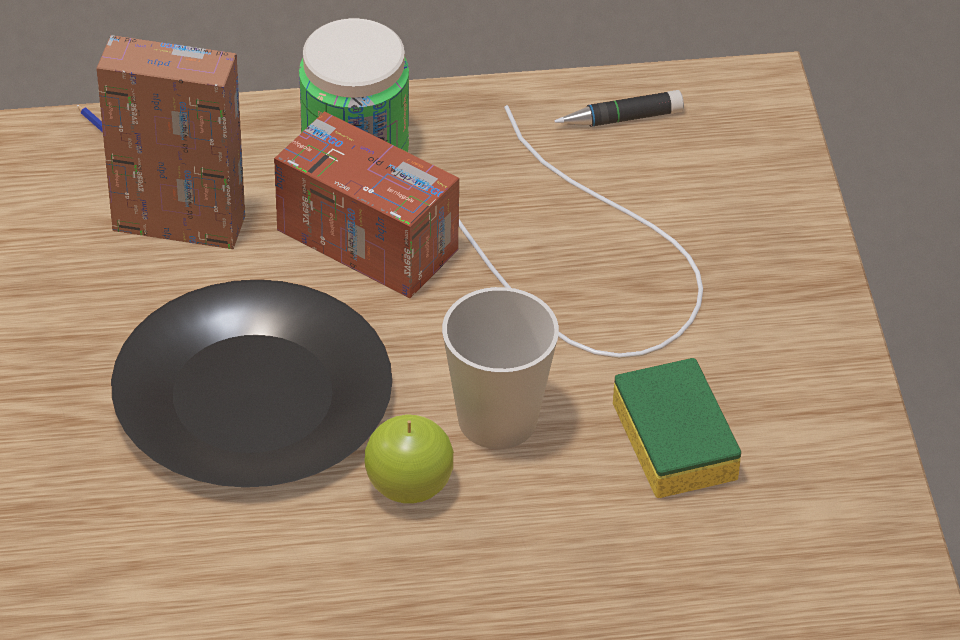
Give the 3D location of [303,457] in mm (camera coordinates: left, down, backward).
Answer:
(121, 95, -2114)

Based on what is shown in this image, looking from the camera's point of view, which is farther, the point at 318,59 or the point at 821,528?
the point at 318,59

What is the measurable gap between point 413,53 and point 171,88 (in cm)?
157.7

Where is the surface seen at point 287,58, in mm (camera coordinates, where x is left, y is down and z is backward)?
(233, -316, -3712)

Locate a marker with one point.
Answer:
[626, 109]

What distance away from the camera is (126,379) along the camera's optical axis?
215.6 centimetres

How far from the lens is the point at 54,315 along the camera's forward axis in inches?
87.34

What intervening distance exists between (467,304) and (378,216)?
0.123 meters

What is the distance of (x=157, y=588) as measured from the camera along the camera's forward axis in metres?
2.048

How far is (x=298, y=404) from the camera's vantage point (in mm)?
2158

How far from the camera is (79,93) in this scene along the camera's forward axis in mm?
3663

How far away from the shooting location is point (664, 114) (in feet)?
7.778

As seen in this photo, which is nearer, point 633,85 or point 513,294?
point 513,294

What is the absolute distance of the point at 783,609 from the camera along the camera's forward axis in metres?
2.045

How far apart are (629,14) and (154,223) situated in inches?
63.12

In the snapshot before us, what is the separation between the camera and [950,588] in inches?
81.10

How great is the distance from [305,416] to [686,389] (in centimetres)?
26.7

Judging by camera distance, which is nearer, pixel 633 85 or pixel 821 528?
pixel 821 528
